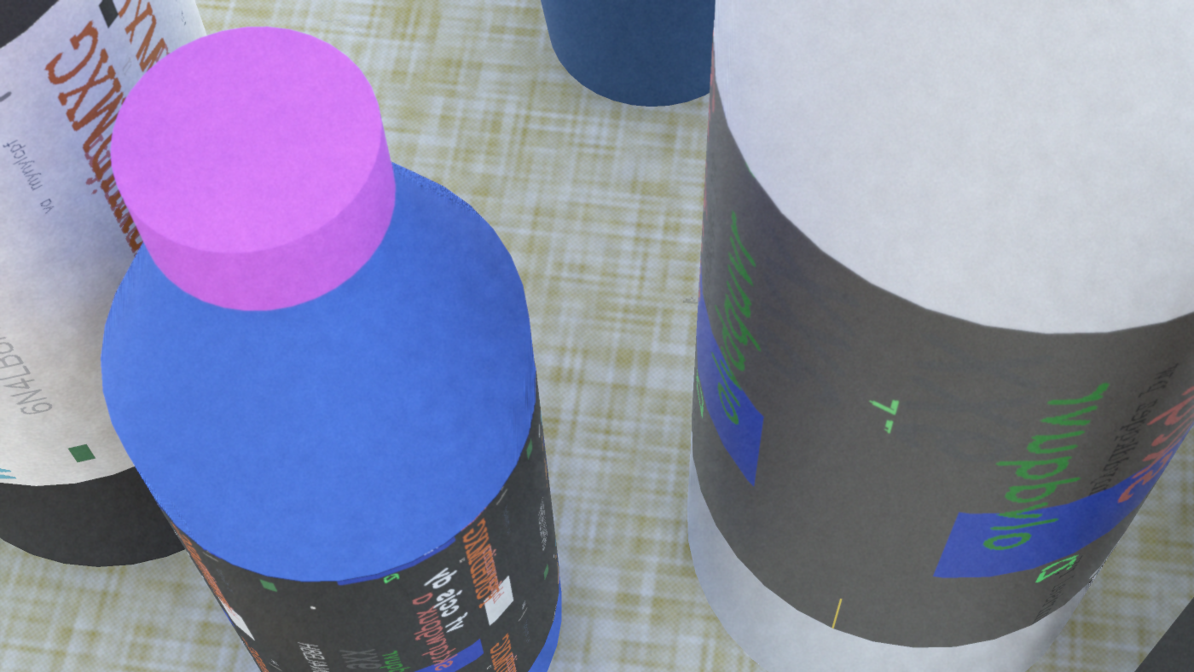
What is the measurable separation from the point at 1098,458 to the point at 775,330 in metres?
0.045

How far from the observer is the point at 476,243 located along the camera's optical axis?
24.1 centimetres

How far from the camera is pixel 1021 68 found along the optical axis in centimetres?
16.5

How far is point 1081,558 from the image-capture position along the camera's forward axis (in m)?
0.276

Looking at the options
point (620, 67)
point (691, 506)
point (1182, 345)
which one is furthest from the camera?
point (620, 67)

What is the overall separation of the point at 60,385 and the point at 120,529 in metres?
0.057

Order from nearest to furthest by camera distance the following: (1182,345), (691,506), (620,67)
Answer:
(1182,345) → (691,506) → (620,67)

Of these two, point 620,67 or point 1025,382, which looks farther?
point 620,67

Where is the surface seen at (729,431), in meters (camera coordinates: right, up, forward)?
(0.020, -0.014, 0.272)

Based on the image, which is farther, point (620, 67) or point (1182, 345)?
point (620, 67)

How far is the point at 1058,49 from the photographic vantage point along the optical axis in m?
0.163

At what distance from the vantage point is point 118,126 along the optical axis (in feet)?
0.669

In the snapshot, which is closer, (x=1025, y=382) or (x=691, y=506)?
(x=1025, y=382)

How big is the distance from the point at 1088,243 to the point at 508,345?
0.276 ft

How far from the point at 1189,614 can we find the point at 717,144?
3.82 inches

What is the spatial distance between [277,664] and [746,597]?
0.081m

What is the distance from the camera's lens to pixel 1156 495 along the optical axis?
352 mm

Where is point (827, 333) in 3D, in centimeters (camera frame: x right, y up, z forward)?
(2.8, 0.0, 21.9)

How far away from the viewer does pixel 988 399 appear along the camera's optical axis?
21.6cm

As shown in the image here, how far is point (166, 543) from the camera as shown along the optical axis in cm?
34.6

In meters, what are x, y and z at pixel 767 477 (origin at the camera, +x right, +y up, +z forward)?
(0.025, -0.021, 0.268)

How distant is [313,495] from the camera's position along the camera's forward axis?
229 millimetres

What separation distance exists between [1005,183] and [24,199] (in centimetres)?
13.4
